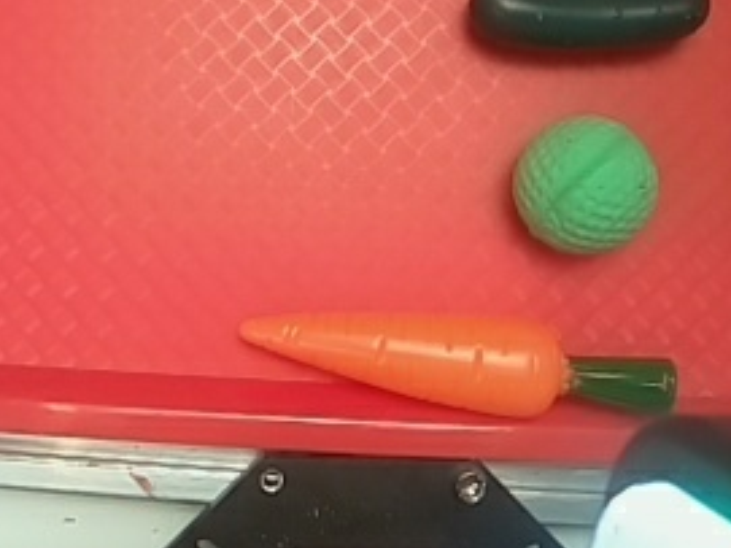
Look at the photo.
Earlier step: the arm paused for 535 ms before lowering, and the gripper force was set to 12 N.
Q1. In the actual world, the pale green ball at pixel [589, 187] is how far from the red tray at pixel [90, 141]? I need it in cm. A rough figure will do. Answer in a sentence.
A1. The distance is about 16 cm.

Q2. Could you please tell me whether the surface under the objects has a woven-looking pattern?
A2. Yes, it does.

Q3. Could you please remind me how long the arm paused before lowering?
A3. It paused for 535 ms.

Q4. For this image, determine the depth of the dark navy capsule-shaped toy at pixel [589, 9]. I need it in cm. A rough figure will do. Tell me briefly.
A4. Approximately 28 cm.

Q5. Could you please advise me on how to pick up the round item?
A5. Please close the gripper gently around its middle so that it doesn't roll away.

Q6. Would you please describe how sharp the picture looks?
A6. Slightly soft and low-resolution.

